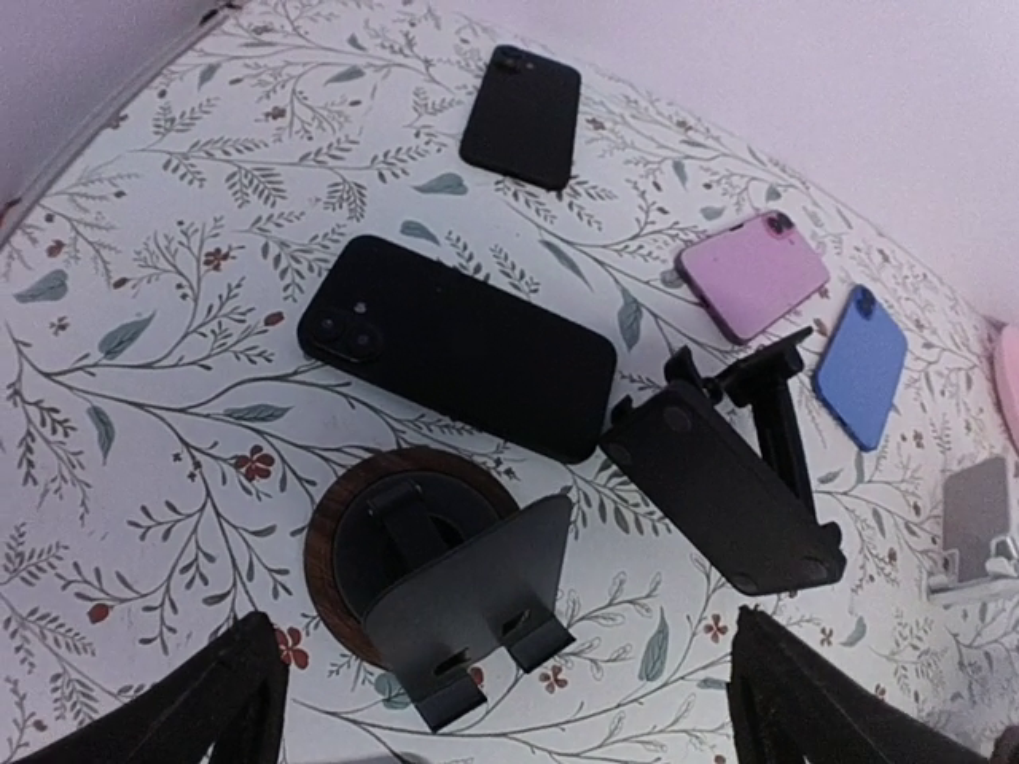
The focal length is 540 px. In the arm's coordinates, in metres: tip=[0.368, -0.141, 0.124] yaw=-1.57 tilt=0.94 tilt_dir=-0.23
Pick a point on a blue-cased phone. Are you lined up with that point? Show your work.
Blue-cased phone: pixel (857, 373)
Spot straight below the gripper: (439, 638)
Error right in the image ≈ 0.295 m
Error up in the image ≈ 0.153 m
Image right, in the arm's axes = (cos(yaw), sin(yaw)) = (cos(-1.57), sin(-1.57)) = (0.001, -1.000)
Image up, in the arm's axes = (-sin(yaw), cos(yaw)) = (1.000, 0.001)
Move = error right * image right + error up * image up = 0.295 * (0.001, -1.000) + 0.153 * (1.000, 0.001) = (0.153, -0.295) m
Goal = tip + move = (0.368, -0.141) + (0.153, -0.295) = (0.521, -0.436) m
Length of the move = sqrt(0.153^2 + (-0.295)^2) = 0.332 m
Lined up (within 0.02 m)? 0.332 >= 0.02, so no
